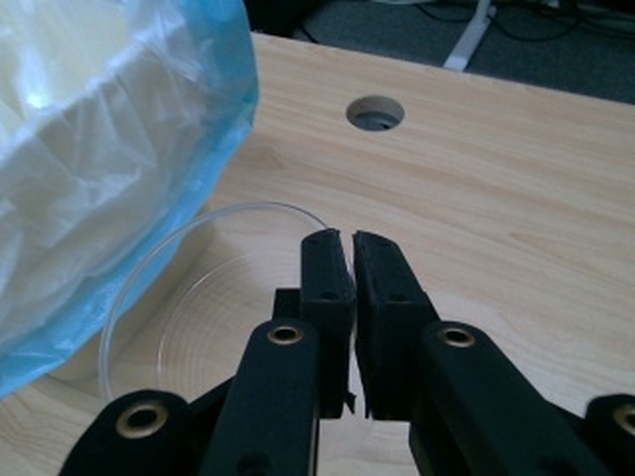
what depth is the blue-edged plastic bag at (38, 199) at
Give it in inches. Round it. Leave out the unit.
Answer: 6
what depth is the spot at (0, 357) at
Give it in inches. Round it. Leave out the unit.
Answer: 6
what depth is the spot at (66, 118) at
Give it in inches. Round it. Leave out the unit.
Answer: 6
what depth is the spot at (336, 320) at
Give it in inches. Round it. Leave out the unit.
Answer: 3
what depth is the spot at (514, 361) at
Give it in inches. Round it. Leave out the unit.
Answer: 9
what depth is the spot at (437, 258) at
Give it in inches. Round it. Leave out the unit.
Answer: 11
